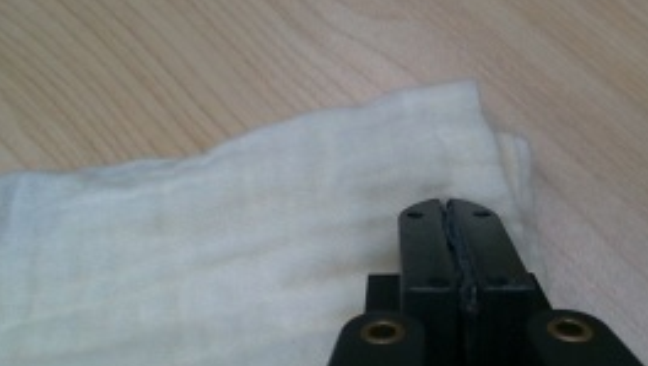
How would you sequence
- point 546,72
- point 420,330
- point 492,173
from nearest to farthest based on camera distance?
point 420,330
point 492,173
point 546,72

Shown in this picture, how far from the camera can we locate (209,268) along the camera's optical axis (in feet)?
0.333

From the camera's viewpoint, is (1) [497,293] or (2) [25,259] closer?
(1) [497,293]

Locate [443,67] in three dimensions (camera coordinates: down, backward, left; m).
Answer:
(-0.030, -0.137, -0.031)

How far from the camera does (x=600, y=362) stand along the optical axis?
0.059m

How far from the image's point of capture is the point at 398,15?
0.483ft

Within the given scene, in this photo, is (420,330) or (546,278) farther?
(546,278)

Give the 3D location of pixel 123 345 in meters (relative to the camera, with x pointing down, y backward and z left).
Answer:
(0.029, -0.099, 0.035)

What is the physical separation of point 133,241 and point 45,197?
4.1 cm

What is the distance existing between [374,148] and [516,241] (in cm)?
3.4

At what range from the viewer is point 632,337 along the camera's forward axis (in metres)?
0.100

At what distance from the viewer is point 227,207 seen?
124 mm

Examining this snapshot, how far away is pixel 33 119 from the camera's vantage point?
0.151 meters

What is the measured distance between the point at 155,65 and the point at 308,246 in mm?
81

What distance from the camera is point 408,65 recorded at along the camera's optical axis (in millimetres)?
139

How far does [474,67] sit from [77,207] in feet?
0.326

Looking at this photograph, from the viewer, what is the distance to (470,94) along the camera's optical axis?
11.2 centimetres

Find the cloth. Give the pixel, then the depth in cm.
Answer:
(126, 268), 10.4 cm
